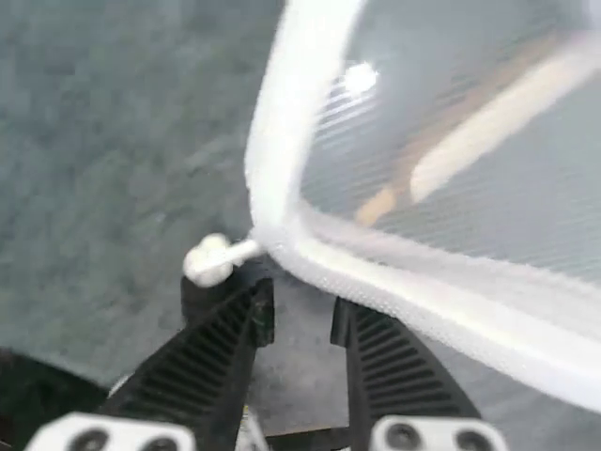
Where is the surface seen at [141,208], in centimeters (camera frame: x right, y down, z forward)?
(-4.8, -0.5, 12.0)

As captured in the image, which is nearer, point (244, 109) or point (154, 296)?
point (244, 109)

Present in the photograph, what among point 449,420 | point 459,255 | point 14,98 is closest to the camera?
point 449,420

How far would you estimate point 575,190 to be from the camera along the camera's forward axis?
0.12 meters

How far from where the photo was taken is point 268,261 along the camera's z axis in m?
0.13

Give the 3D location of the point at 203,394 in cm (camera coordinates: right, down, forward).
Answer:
(-2.2, 3.5, 8.9)

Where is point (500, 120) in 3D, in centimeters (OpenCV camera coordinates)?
(4.9, -2.7, 10.9)

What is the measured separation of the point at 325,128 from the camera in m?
0.11

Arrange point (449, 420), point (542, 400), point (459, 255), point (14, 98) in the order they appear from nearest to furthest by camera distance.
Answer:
point (449, 420)
point (14, 98)
point (459, 255)
point (542, 400)

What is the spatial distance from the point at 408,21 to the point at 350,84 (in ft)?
0.06

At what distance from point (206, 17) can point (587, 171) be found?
10.6cm

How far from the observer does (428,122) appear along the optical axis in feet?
0.36

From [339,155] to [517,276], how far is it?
6.9 centimetres

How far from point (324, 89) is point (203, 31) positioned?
0.101ft

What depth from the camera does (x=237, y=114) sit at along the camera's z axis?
0.11 meters

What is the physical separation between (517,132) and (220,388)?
0.10 metres

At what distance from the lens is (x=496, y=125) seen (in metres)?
0.11

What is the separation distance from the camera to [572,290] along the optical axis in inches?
5.30

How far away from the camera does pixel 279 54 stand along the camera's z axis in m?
0.10

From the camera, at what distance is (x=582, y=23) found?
0.320 feet

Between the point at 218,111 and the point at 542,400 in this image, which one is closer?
the point at 218,111

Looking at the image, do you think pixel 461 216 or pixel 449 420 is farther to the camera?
pixel 461 216

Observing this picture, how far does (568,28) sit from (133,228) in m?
0.12
